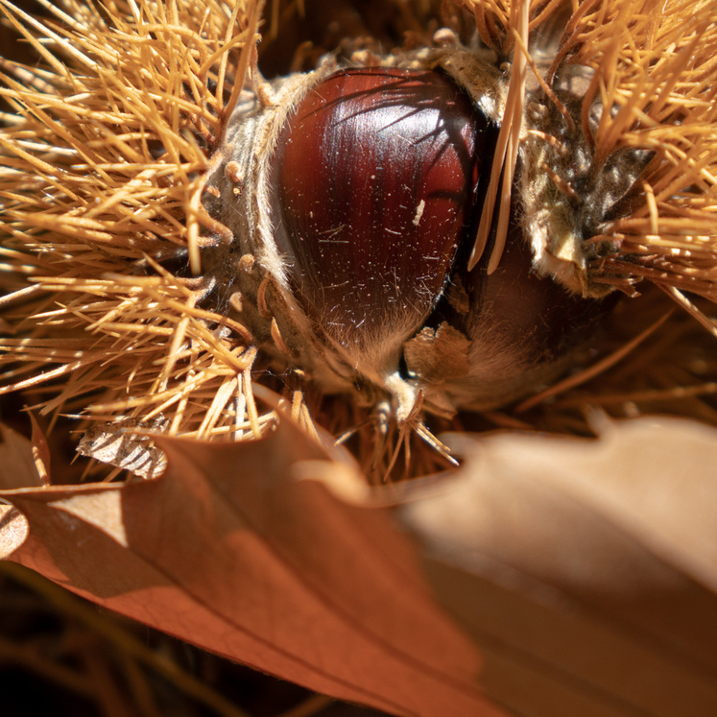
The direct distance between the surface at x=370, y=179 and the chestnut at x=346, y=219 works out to 4 millimeters.
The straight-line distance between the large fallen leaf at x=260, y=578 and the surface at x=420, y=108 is 39 millimeters.
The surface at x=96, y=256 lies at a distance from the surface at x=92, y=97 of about 14 millimeters.
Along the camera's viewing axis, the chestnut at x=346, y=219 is 97 millimeters out.
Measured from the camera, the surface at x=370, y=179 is 97 millimeters away.
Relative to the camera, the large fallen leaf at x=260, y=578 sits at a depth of 85 millimeters.
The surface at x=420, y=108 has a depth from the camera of 99 millimeters.
